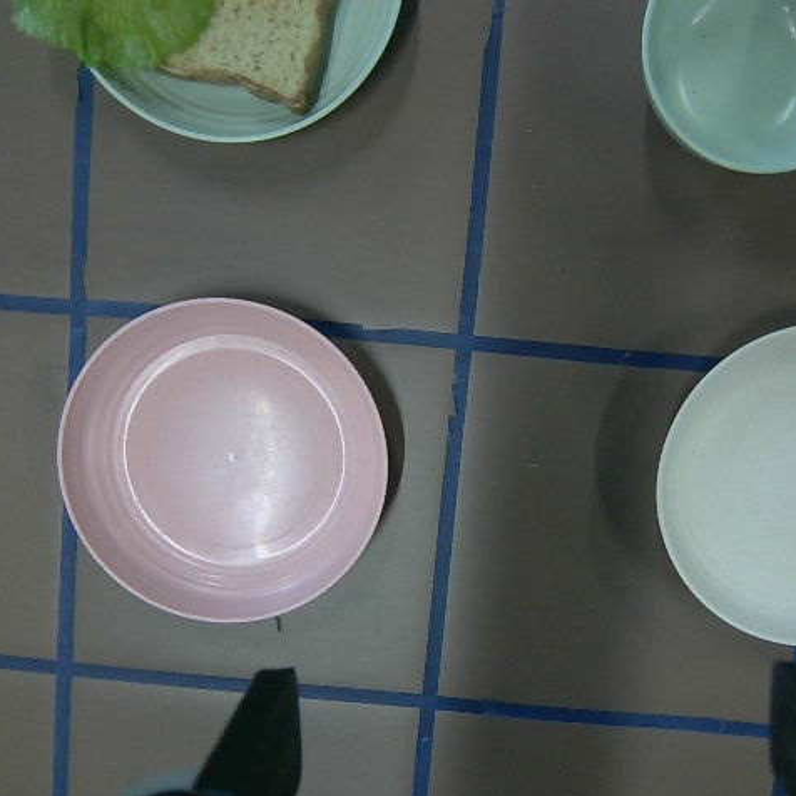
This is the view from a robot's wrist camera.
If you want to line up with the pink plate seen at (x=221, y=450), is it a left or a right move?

left

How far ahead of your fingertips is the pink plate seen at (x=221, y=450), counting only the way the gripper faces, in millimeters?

338mm

